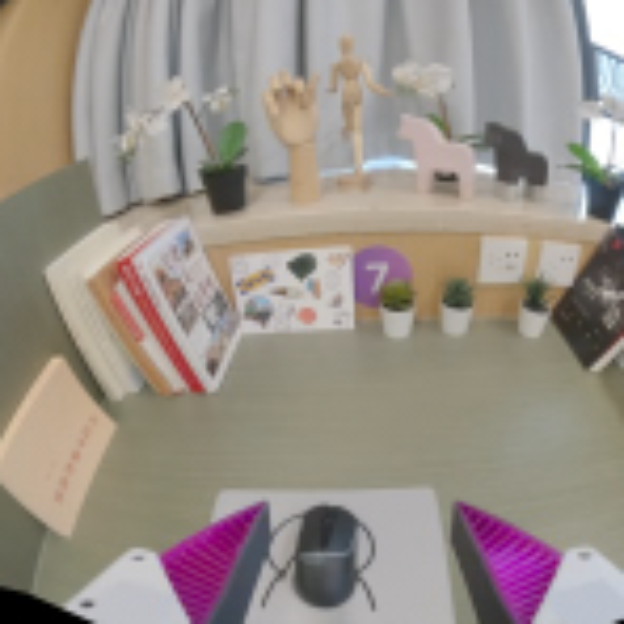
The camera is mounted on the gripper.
Q: Would point (301, 330) be farther from the viewpoint than point (423, 111)? Answer yes or no.
A: no
Q: which one is more distant point (330, 158) or point (73, 567)
A: Point (330, 158) is more distant.
Q: What's the z-distance of point (394, 415) from the camera in cm? Roughly is fine.
A: It's 47 cm away.
Q: From this vantage point, how far off is point (120, 162) in cm? Roughly is fine.
A: 84 cm, roughly.
